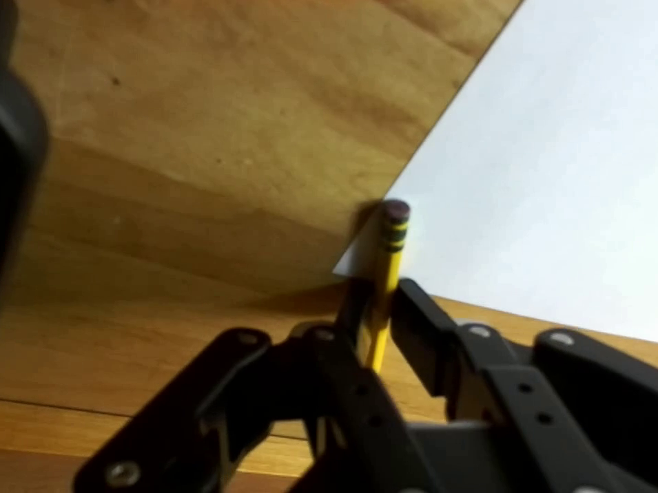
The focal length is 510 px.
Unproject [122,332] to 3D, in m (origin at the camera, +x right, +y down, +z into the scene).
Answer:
(-0.071, 0.029, 0.169)

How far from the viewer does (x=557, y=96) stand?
0.124 meters

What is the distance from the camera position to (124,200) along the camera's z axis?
128 millimetres

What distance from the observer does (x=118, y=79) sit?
10.4cm

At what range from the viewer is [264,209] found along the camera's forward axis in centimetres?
13.7

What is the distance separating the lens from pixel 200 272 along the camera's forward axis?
152 millimetres

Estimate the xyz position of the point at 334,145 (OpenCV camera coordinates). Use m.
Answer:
(0.001, -0.025, 0.125)

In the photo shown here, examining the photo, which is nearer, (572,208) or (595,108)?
(595,108)

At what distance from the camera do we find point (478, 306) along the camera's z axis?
18.6 centimetres

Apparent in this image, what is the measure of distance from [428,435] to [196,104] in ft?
0.275

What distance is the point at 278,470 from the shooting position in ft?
0.832

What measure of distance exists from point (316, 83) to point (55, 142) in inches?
2.42

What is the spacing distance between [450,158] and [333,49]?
4.4cm

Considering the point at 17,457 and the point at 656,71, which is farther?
the point at 17,457

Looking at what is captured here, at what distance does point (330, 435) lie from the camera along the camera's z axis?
9.7cm

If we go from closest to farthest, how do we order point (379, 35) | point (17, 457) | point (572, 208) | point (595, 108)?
1. point (379, 35)
2. point (595, 108)
3. point (572, 208)
4. point (17, 457)

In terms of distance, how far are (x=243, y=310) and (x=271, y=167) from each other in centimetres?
6.1

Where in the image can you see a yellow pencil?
[391, 263]
